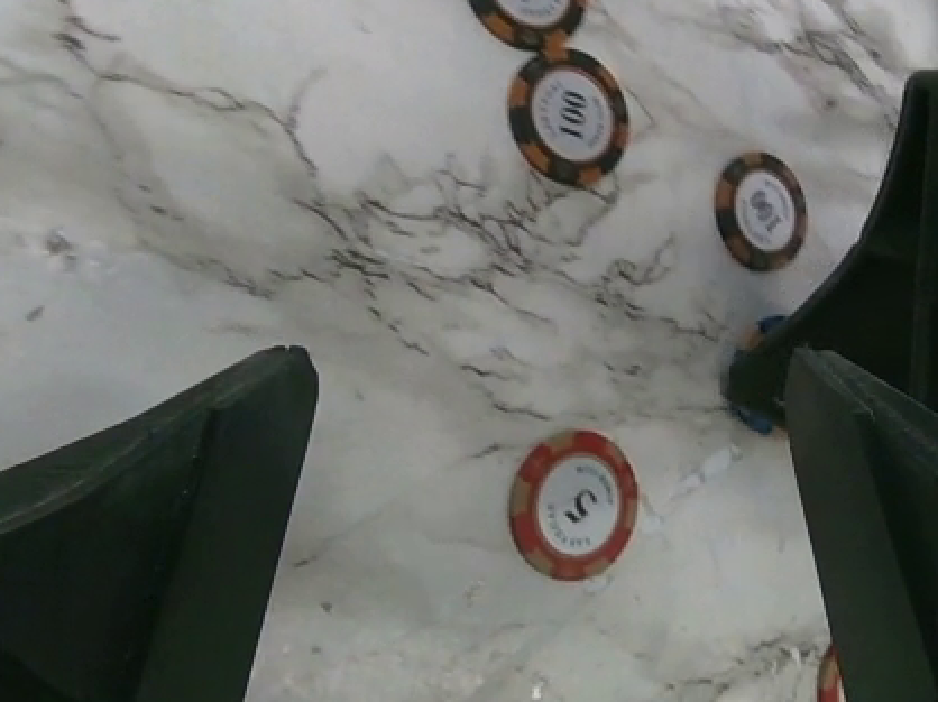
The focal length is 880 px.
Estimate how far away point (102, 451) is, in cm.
9.6
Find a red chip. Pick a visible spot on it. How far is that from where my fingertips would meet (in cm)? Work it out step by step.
Where the fingertips would meet: pixel (546, 371), depth ≈ 14.9 cm
Red chip: pixel (575, 485), depth ≈ 23.9 cm
Forward = object depth - fingertip depth = 23.9 - 14.9 = 9.0 cm
Right of the fingertips ≈ 0.4 cm
Down from the fingertips ≈ 4.2 cm
Total distance = sqrt(forward^2 + right^2 + down^2) = sqrt(9.0^2 + 0.4^2 + 4.2^2) = 9.9 cm
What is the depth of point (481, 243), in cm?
23.5
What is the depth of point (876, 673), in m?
0.106
